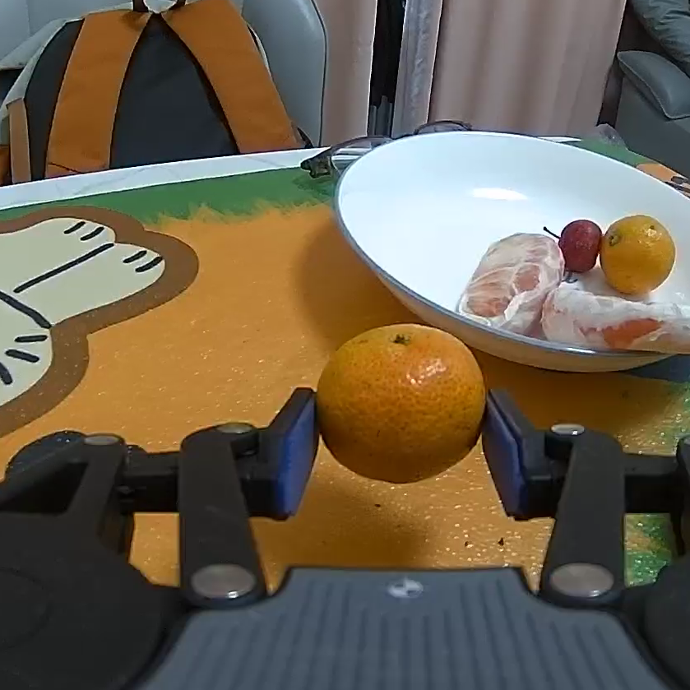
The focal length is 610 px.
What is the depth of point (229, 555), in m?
0.063
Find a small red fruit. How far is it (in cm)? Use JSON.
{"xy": [581, 240], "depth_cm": 29.9}
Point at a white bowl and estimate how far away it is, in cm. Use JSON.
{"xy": [420, 207], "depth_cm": 32.4}
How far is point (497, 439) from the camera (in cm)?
12.8
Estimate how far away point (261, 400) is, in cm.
22.1
